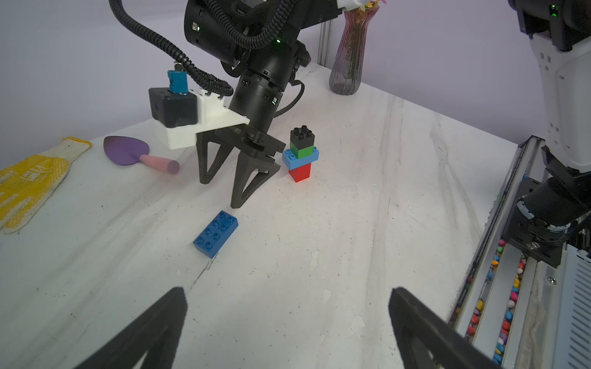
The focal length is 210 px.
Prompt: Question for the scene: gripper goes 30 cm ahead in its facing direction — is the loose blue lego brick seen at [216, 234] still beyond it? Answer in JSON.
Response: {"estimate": false}

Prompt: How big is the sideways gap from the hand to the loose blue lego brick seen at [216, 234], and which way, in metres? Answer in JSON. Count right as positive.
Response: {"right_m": -0.115}

